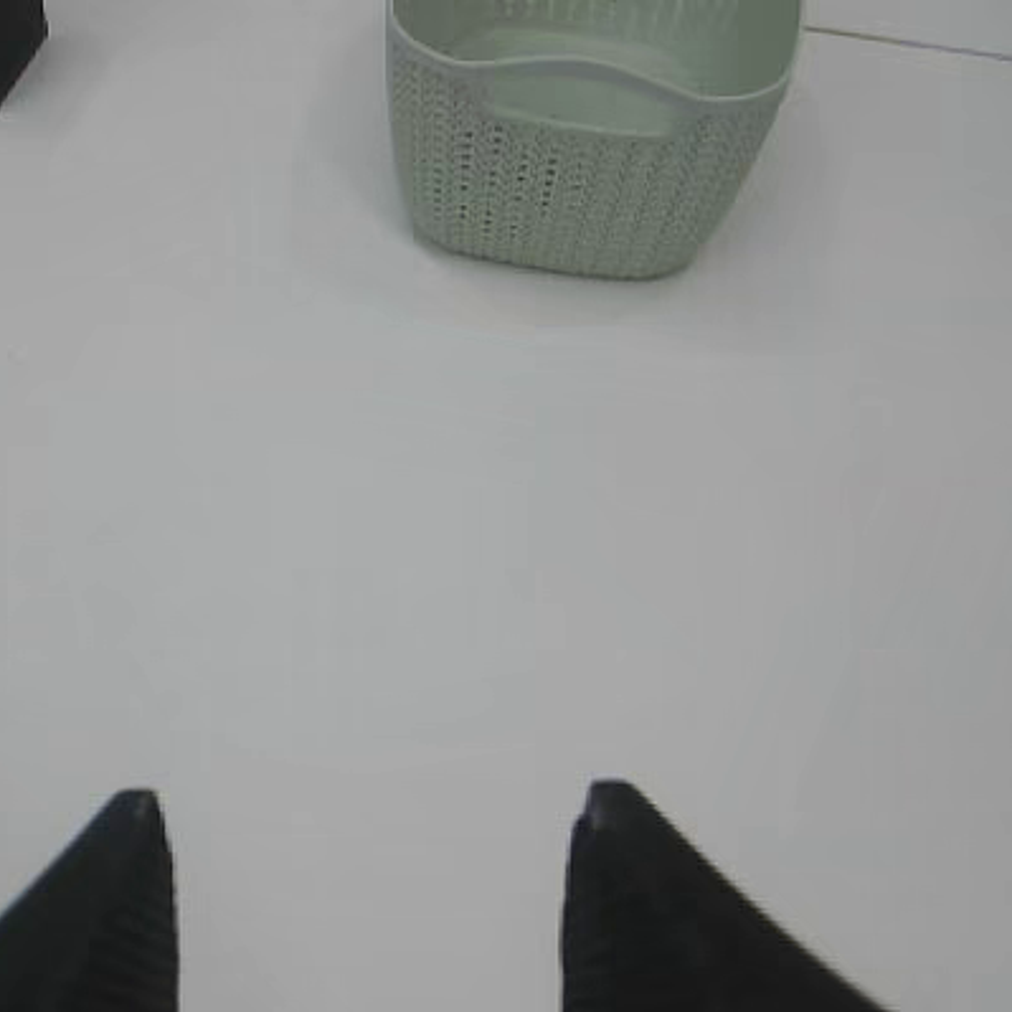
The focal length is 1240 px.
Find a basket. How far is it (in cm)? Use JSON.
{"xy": [579, 138], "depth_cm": 44.5}
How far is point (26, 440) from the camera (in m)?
0.438
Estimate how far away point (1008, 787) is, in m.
0.381
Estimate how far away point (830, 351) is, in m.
0.490
